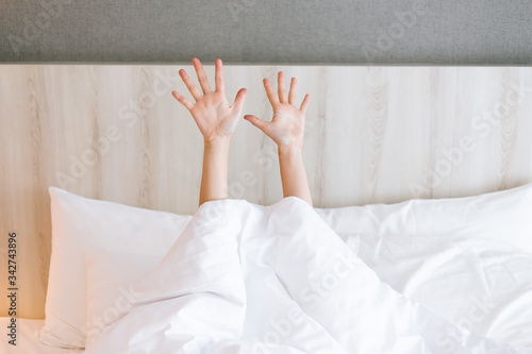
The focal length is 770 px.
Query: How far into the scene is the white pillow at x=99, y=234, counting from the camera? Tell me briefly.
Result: Depth: 5.9 feet.
